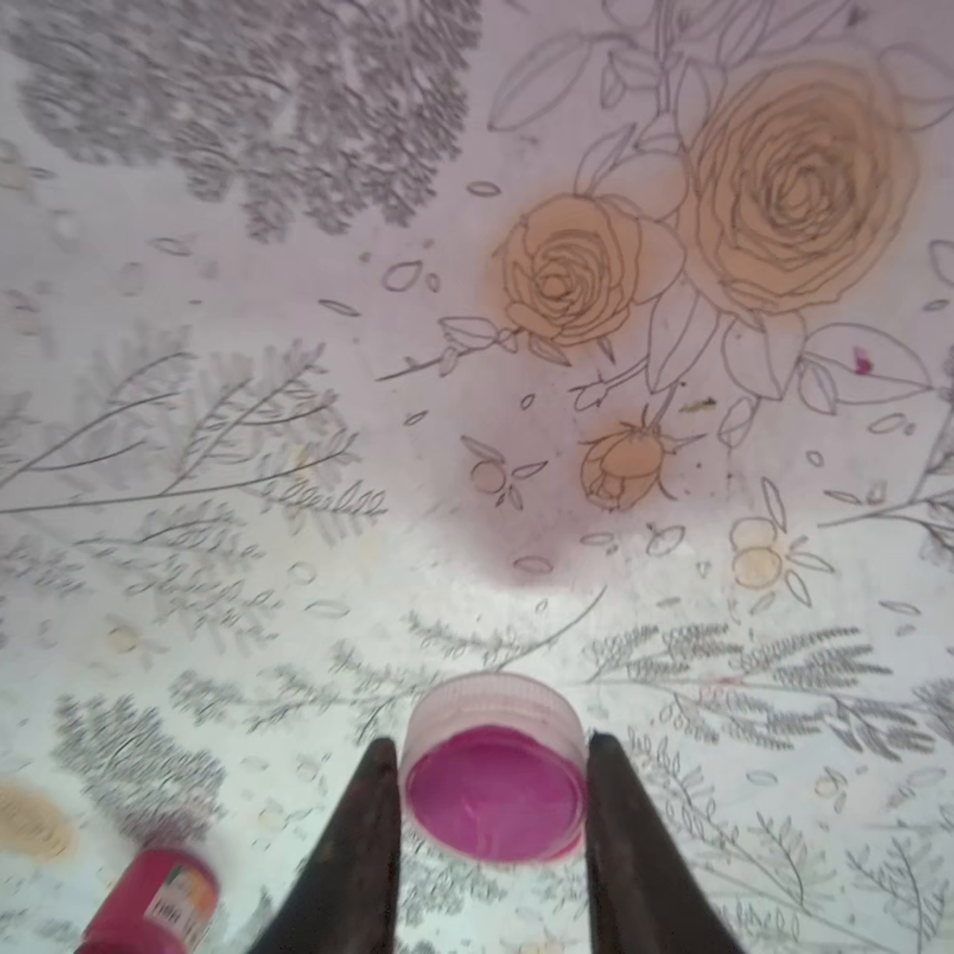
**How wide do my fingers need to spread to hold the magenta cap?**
about 2.9cm

